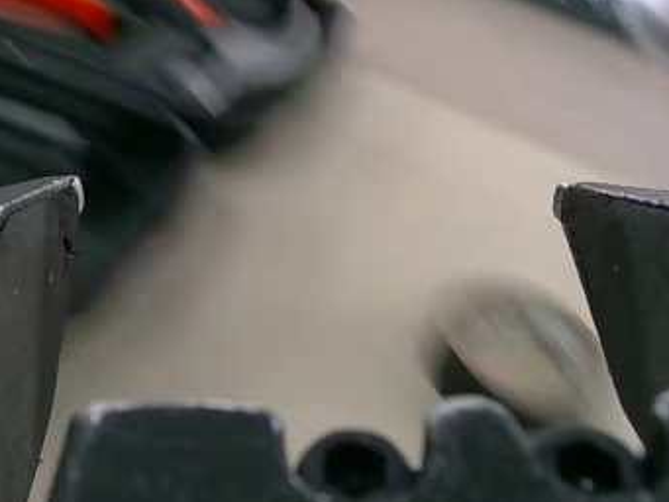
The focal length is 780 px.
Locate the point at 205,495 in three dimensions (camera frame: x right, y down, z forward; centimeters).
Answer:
(-0.8, 1.5, 4.9)

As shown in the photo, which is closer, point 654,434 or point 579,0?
point 654,434

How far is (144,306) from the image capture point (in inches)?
9.18

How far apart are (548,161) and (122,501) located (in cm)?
32.8

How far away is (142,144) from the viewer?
0.267 meters

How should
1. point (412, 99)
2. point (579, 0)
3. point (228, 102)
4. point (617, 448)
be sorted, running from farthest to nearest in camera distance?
1. point (579, 0)
2. point (412, 99)
3. point (228, 102)
4. point (617, 448)

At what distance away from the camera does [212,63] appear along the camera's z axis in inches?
12.37

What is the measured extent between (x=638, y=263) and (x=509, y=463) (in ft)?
0.154

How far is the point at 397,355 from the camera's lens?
243 mm

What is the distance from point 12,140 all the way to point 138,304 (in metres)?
0.078

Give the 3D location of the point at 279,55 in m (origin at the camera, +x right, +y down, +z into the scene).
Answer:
(-0.024, -0.085, 0.329)

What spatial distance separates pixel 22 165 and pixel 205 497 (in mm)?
229

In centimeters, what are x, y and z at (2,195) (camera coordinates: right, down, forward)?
(-3.7, -0.6, 8.5)

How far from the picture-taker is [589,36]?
0.486 metres

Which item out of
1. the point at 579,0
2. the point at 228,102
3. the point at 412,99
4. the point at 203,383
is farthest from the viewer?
the point at 579,0

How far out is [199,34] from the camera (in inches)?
12.94

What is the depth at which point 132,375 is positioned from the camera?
0.701 ft

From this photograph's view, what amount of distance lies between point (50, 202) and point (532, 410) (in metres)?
0.162

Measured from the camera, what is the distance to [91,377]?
8.28 inches

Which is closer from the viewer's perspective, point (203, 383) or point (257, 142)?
point (203, 383)

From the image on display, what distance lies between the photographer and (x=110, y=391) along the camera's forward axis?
209 millimetres

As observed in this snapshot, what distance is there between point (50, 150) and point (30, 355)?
19.4 cm
